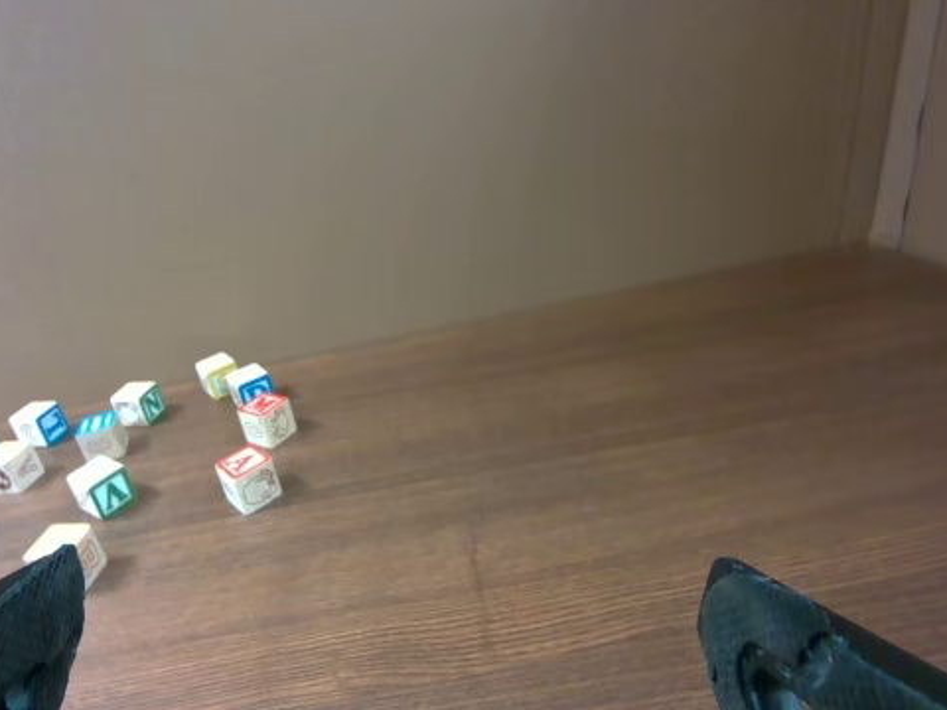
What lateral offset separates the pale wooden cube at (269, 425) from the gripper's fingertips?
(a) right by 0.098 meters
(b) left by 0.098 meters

(b) left by 0.098 meters

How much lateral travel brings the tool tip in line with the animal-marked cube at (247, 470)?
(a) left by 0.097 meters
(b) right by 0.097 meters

(a) left by 0.097 meters

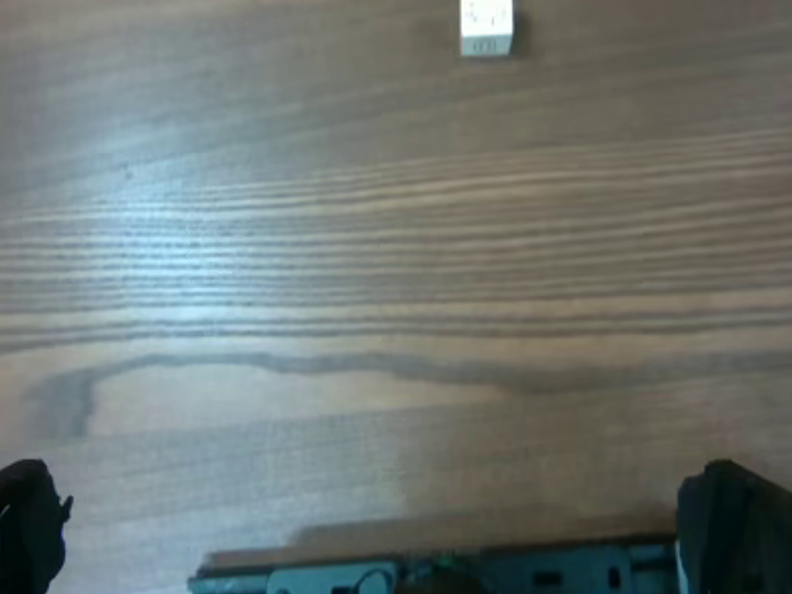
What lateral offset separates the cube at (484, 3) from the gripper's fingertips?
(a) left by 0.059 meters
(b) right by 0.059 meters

(b) right by 0.059 meters

